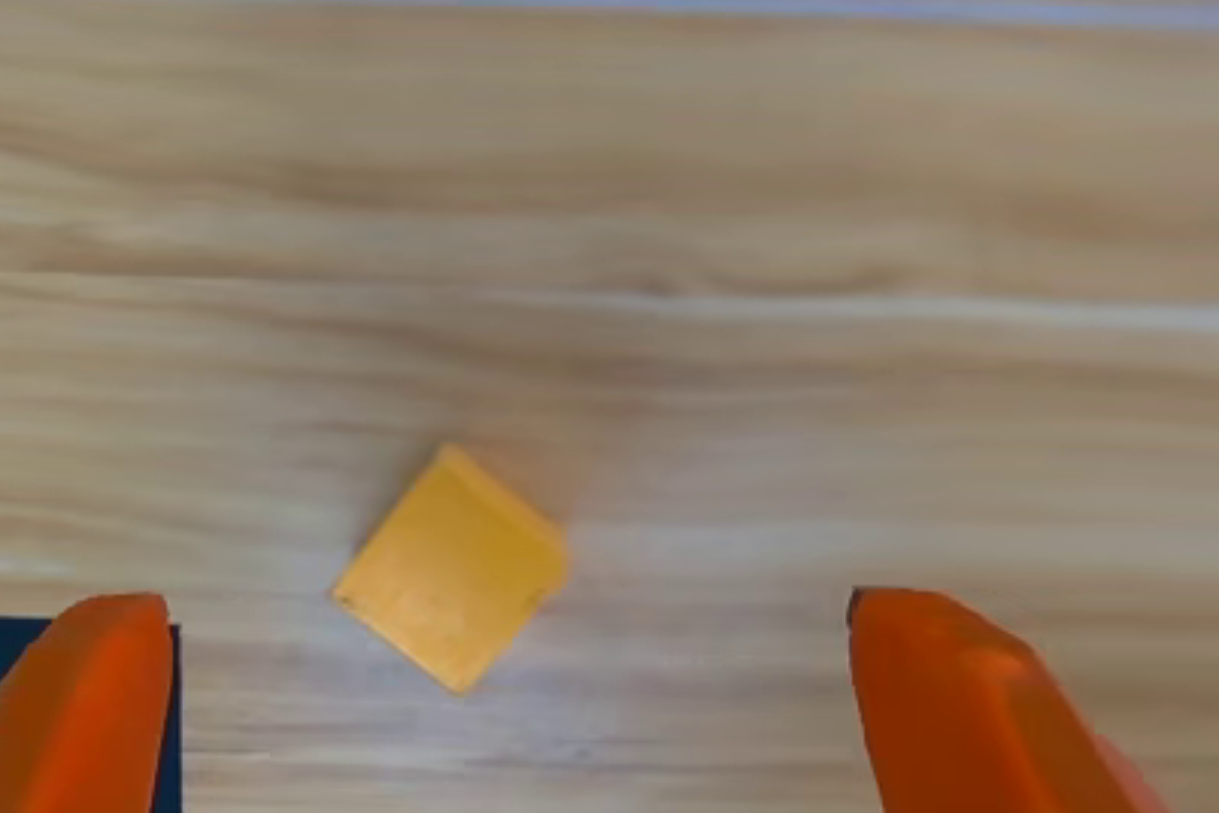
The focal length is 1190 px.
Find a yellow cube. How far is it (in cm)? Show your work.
Pixel: (459, 562)
Opposite edges: (397, 645), (517, 497)
Apparent size = sqrt((517 - 397)**2 + (645 - 497)**2) = 191 px
True size ~ 4.6 cm
Depth = focal length * true size / apparent size = 1190 * 4.6 / 191 = 28.7 cm
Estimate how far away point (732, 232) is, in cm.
28.4
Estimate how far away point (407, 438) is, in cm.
29.7
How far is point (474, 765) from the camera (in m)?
0.313
